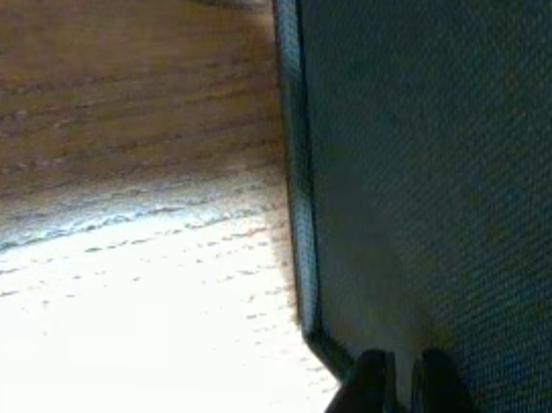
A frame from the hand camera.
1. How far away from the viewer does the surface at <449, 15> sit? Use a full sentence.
In camera coordinates, the surface at <449, 15> has a depth of 0.069 meters.
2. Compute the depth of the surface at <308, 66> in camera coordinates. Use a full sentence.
The image puts the surface at <308, 66> at a depth of 0.104 meters.
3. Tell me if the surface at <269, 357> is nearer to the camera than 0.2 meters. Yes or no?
yes
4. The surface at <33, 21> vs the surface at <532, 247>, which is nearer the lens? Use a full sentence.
Between the surface at <33, 21> and the surface at <532, 247>, the one that comes first in depth is the surface at <532, 247>.
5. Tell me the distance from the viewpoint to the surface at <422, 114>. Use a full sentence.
Relative to the camera, the surface at <422, 114> sits at a depth of 0.079 meters.
